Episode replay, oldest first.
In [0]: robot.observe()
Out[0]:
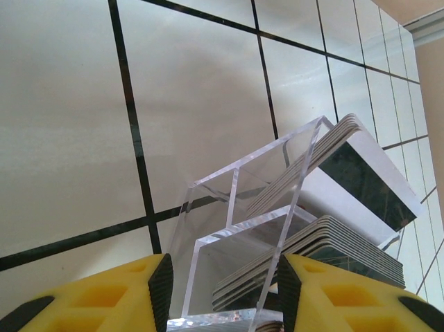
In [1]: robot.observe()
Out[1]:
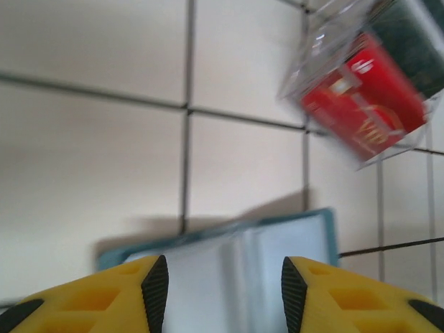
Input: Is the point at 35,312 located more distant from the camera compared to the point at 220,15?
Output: No.
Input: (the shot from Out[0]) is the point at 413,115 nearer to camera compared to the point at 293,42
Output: No.
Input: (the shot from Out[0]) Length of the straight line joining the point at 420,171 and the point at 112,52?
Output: Around 0.508 m.
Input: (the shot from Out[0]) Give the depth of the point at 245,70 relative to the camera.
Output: Around 0.170 m.
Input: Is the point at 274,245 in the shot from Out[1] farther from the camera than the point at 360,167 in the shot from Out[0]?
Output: Yes.
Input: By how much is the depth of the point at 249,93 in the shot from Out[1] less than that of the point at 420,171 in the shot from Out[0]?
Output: 0.254 m.
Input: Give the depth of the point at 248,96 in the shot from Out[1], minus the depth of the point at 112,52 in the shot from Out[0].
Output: 0.083 m.
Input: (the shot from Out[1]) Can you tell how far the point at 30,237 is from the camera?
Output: Around 0.128 m.
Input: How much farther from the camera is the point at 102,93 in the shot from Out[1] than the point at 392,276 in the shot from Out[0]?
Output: 0.032 m.
